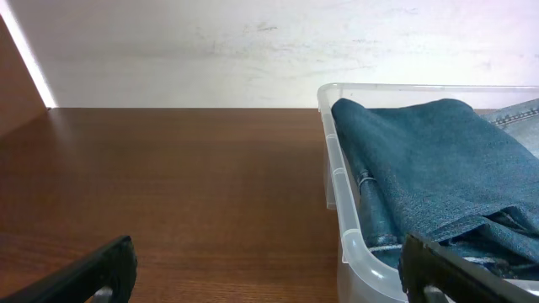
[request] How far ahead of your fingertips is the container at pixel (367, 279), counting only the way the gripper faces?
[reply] ~1.9 centimetres.
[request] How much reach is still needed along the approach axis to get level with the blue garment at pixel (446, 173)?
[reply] ~12.1 centimetres.
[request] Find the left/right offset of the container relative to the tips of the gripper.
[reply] Right: 4.7 centimetres.
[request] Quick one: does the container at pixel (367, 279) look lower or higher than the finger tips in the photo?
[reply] Lower.
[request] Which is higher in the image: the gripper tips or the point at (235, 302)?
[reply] The gripper tips.
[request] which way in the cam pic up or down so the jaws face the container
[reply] Down.
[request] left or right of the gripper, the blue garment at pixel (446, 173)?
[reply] Right.
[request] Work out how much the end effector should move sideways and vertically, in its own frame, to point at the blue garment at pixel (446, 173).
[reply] Right: 14.5 centimetres, down: 4.1 centimetres.
